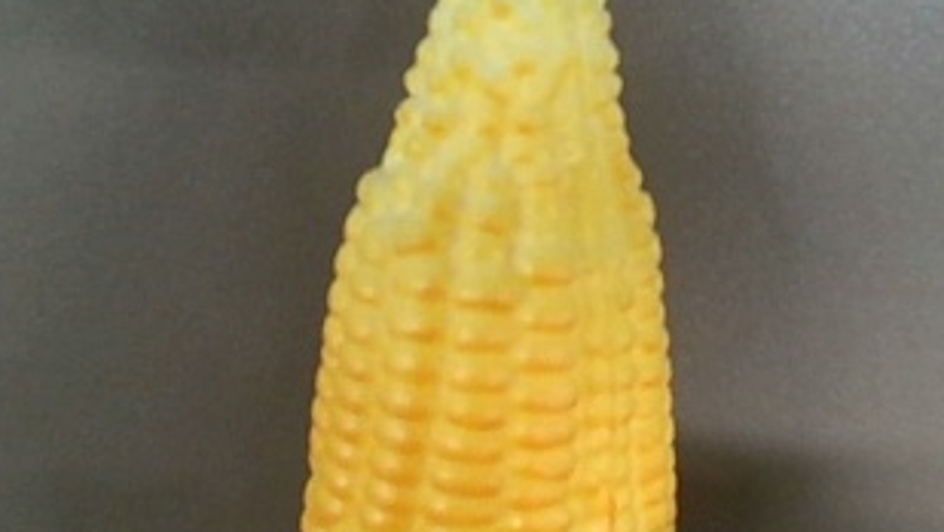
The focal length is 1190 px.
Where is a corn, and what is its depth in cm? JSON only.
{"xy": [487, 524], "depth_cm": 12.0}
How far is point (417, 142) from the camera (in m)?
0.121
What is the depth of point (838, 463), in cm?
16.4
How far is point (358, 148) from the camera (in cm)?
15.1
